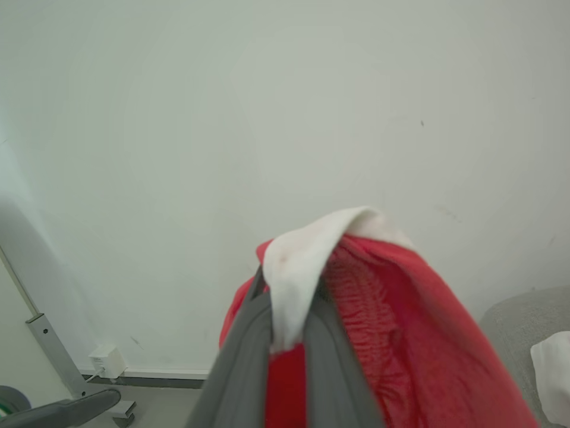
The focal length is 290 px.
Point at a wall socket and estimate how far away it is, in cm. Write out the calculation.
Position in the image: (107, 361)
Edge pixels: (101, 346), (114, 379)
Apparent size = √((114 - 101)² + (379 - 346)²) = 35 px
Physical size ≈ 11.6 cm
Depth = focal length × physical size / apparent size = 290 × 11.6 / 35 = 96.1 cm
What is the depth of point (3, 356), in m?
0.678
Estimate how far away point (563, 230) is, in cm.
46.2
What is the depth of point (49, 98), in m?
0.649
